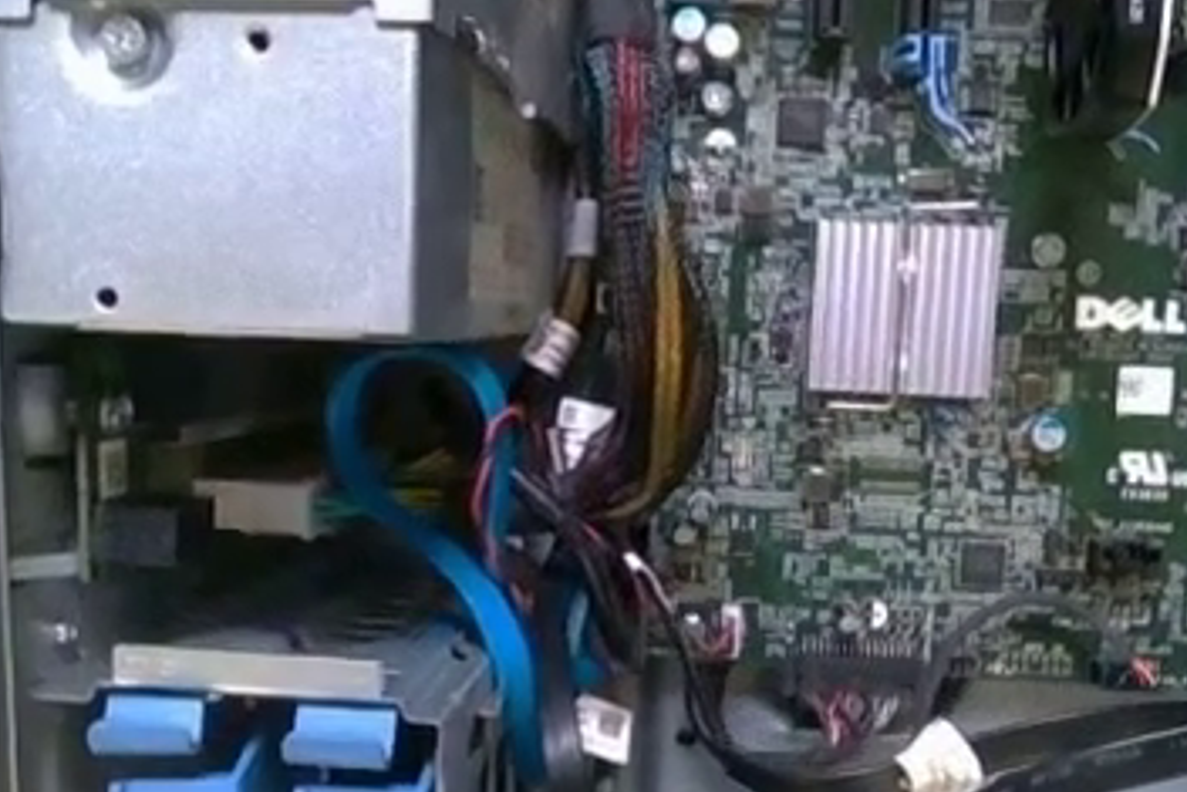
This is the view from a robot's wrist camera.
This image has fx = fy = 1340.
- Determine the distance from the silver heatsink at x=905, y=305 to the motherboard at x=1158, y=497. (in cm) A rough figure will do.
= 8
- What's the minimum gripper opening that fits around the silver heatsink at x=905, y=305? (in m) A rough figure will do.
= 0.04
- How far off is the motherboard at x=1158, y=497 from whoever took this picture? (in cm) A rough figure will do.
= 33
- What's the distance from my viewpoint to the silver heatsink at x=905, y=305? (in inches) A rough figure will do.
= 12
